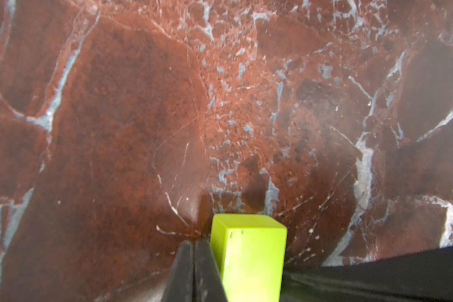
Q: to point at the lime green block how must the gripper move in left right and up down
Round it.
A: 2 centimetres to the right and 1 centimetre up, roughly.
